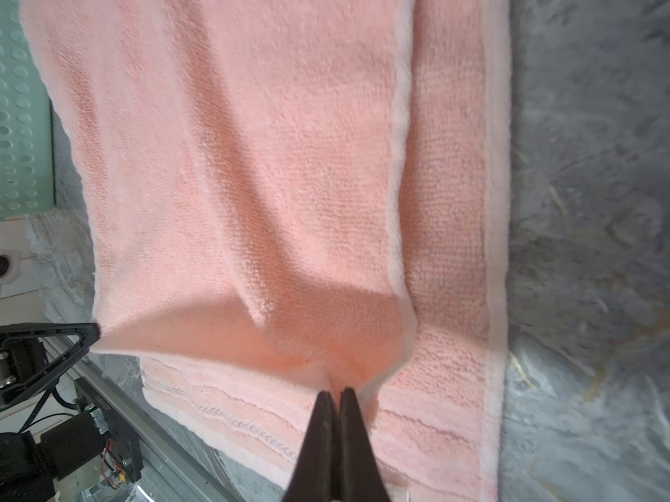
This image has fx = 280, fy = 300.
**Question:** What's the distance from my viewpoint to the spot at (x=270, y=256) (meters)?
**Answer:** 0.138 metres

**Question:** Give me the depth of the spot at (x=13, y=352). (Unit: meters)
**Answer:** 0.240 metres

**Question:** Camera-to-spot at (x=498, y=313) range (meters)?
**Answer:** 0.107 metres

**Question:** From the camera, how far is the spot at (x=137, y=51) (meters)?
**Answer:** 0.160 metres

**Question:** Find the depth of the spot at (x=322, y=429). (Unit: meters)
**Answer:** 0.075 metres

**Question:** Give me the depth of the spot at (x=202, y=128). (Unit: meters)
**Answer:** 0.136 metres

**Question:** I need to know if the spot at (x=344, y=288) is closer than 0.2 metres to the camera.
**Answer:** Yes

